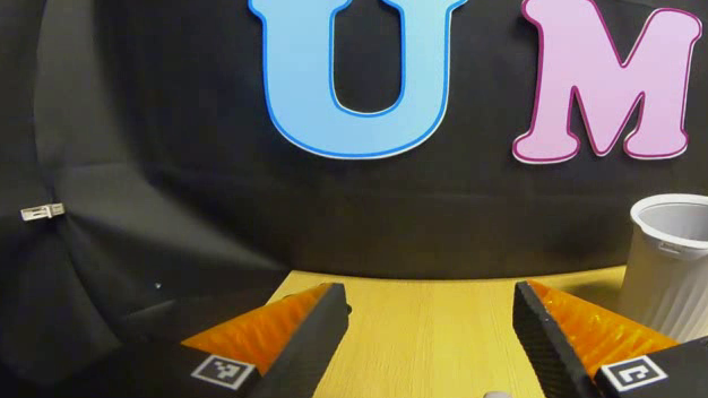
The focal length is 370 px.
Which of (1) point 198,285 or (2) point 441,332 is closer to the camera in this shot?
(2) point 441,332

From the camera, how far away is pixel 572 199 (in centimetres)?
53.4

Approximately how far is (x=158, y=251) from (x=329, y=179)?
0.394 meters

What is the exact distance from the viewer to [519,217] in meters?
0.565

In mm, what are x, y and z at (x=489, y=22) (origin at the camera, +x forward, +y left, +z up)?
(426, -185, 282)

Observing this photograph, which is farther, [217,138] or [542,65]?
[217,138]

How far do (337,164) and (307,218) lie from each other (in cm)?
13.0

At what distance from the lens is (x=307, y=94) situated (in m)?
0.512

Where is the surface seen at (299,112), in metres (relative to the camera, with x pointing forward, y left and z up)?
(0.527, 0.086, 0.143)

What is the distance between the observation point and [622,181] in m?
0.502

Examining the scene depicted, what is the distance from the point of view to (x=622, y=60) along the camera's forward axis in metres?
0.407

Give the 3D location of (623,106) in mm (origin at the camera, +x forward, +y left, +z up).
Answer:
(442, -427, 150)

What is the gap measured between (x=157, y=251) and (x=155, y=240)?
0.084 feet

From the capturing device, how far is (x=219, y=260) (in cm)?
68.1

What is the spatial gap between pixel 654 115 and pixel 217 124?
0.738 meters

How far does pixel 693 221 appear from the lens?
425 millimetres

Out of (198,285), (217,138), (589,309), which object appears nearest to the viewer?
(589,309)

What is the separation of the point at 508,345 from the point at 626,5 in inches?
25.25

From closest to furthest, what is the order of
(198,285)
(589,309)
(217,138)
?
(589,309)
(217,138)
(198,285)

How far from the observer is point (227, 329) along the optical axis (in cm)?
11.5

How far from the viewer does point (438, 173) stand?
549mm

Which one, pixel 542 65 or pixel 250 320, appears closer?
pixel 250 320

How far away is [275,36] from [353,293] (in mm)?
515
